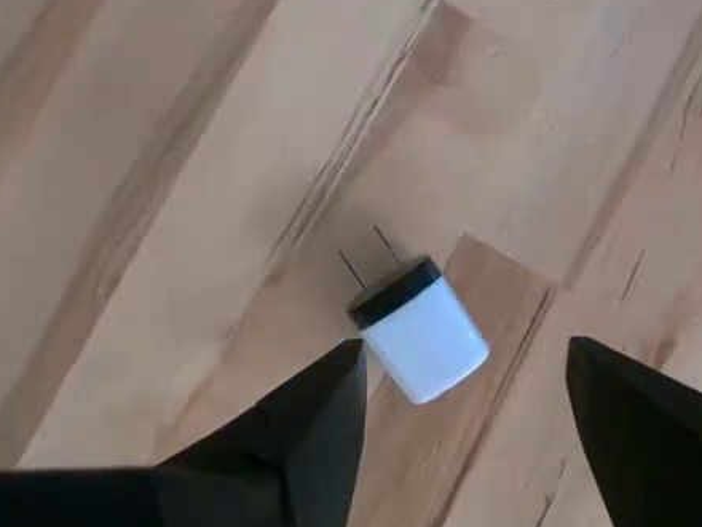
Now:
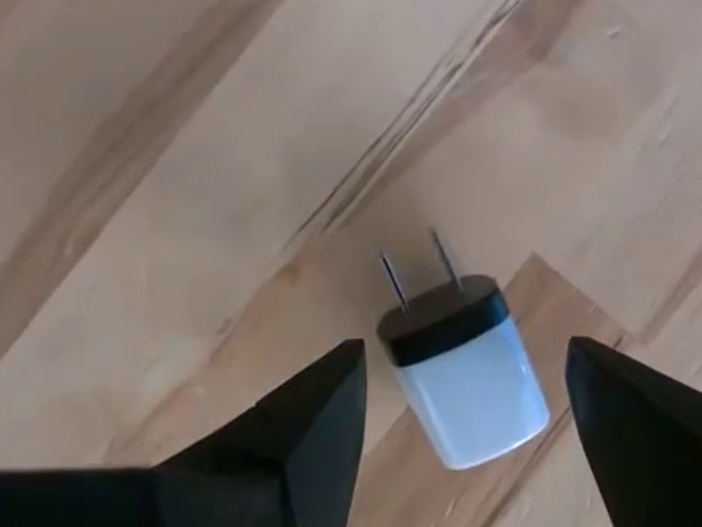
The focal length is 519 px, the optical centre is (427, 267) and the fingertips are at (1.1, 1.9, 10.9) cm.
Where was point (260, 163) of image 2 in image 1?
[235, 207]
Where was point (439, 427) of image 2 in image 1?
[399, 370]
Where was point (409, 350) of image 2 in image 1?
[366, 315]
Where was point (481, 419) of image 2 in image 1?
[433, 357]
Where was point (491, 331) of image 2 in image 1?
[427, 290]
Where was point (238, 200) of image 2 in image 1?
[224, 231]
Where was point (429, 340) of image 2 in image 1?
[380, 304]
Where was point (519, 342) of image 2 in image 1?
[452, 295]
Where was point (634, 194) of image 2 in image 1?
[536, 173]
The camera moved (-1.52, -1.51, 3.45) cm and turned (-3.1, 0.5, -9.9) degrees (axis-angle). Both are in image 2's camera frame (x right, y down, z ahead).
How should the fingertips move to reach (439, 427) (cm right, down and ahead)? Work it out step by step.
In image 1: (399, 370)
Lens distortion: small
Corrected for the turn = (399, 370) rotated by (3.1, -0.5, 9.9) degrees = (380, 335)
Parallax in y = 335 - 427 = -92 px
Pixels from centre = 335 - 267 = 68 px
Depth = (focal length × move down - pixels from centre × move ahead) / parallax = (519 × (-1.51) - 68 × 3.45) / (-92) = (-783.69 - 234.6) / (-92) = -1018.29 / (-92) = 11.1 cm
Right of the camera = (x - centre x) × depth / focal length = (439 - 427) × 11.1 / 519 = 0.3 cm
Down from the camera = (y - centre y) × depth / focal length = (427 - 267) × 11.1 / 519 = 3.4 cm
Offset = (right, down, depth) - fingertips = (0.3, 3.4, 11.1) - (1.1, 1.9, 10.9) = (-0.8, 1.5, 0.2) cm
Would closing now pinch that exact spot? maybe
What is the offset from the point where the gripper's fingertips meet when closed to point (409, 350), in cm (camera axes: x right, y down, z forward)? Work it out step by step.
In image 1: (366, 315)
Lens distortion: small
Corrected for the turn = (366, 315) rotated by (3.1, -0.5, 9.9) degrees = (357, 275)
Parallax in y = 275 - 350 = -75 px
Pixels from centre = 275 - 267 = 8 px
Depth = (focal length × move down - pixels from centre × move ahead) / parallax = (519 × (-1.51) - 8 × 3.45) / (-75) = (-783.69 - 27.6) / (-75) = -811.29 / (-75) = 10.8 cm
Right of the camera = (x - centre x) × depth / focal length = (409 - 427) × 10.8 / 519 = -0.4 cm
Down from the camera = (y - centre y) × depth / focal length = (350 - 267) × 10.8 / 519 = 1.7 cm
Offset = (right, down, depth) - fingertips = (-0.4, 1.7, 10.8) - (1.1, 1.9, 10.9) = (-1.5, -0.2, -0.1) cm
Would closing now pinch that exact spot? yes
